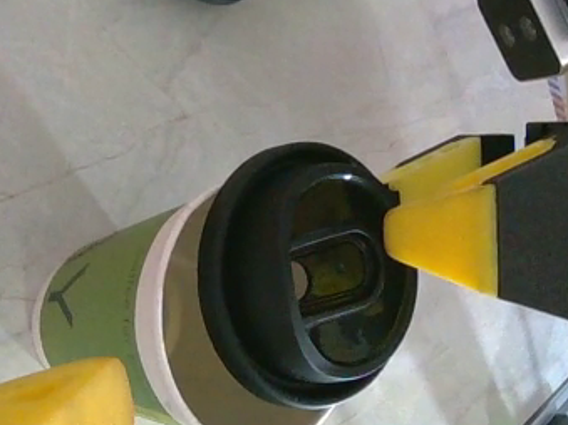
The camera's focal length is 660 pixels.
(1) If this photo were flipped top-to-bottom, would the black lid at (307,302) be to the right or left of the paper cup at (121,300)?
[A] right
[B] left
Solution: A
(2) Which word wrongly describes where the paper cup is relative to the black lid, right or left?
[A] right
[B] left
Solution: A
